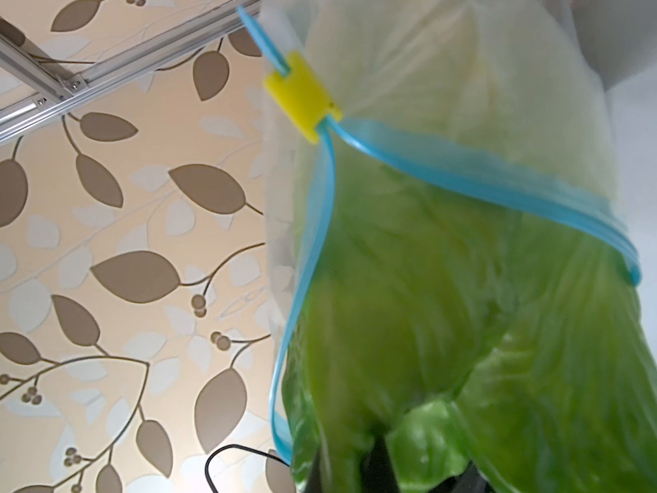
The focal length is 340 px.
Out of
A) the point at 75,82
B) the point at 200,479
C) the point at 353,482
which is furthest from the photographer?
the point at 200,479

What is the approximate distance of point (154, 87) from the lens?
27.60 inches

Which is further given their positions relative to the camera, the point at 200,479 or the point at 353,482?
the point at 200,479

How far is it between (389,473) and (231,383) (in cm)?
71.5

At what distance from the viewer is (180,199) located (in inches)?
27.86

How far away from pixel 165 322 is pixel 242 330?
0.152 meters

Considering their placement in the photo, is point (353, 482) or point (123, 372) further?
point (123, 372)

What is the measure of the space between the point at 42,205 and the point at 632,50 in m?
0.870

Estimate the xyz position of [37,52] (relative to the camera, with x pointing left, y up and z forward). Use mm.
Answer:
(472, 294, 570)

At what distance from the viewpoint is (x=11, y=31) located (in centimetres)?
52.0

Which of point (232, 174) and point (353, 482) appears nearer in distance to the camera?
point (353, 482)

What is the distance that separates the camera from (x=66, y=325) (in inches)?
26.60

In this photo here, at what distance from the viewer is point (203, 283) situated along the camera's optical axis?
2.337 feet

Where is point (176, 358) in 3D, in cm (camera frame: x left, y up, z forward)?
(30.7, -21.1, 70.4)

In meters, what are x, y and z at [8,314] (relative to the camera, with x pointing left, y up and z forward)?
(0.597, -0.118, 0.662)

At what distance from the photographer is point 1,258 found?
0.662m

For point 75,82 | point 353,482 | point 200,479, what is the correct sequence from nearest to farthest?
1. point 353,482
2. point 75,82
3. point 200,479

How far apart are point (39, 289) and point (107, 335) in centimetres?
14.4

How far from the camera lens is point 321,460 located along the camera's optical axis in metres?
0.074

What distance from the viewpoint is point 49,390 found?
0.670 metres

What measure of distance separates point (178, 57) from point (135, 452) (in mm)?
744

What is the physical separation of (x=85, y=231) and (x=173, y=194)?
0.577ft

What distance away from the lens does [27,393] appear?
2.182 feet
